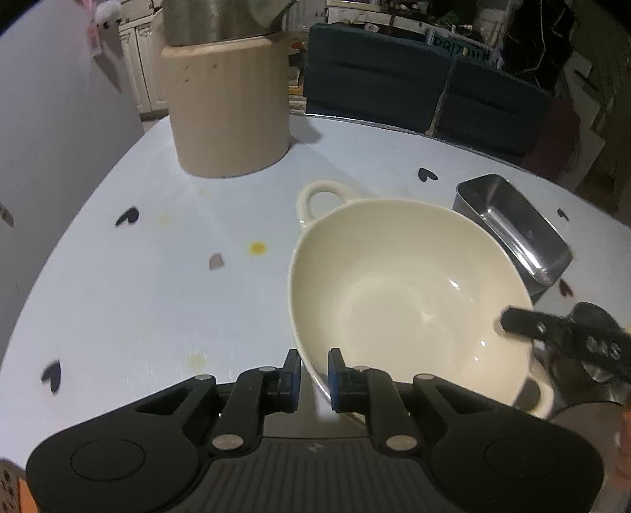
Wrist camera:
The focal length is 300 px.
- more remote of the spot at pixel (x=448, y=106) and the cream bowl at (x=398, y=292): the spot at pixel (x=448, y=106)
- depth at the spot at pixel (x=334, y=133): 37 cm
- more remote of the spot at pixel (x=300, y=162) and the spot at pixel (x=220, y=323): the spot at pixel (x=300, y=162)
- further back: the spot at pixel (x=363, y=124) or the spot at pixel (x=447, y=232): the spot at pixel (x=363, y=124)
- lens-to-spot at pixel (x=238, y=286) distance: 23 cm
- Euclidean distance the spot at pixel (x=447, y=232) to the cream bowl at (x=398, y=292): 6 cm
